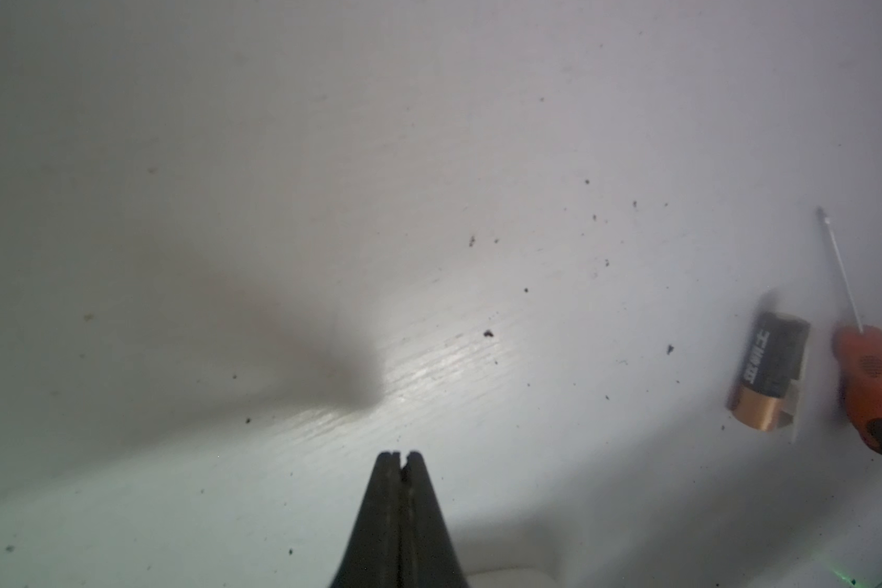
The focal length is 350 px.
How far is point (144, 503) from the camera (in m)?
0.097
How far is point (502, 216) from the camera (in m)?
0.105
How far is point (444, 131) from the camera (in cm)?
9.4
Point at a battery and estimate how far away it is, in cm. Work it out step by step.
Position in the image: (775, 355)
Endpoints: (753, 427), (788, 315)
Apparent size = √((788 − 753)² + (427 − 315)²) = 117 px
Actual size ≈ 5.0 cm
Depth = focal length × actual size ÷ apparent size = 350 × 5.0 ÷ 117 = 15.0 cm
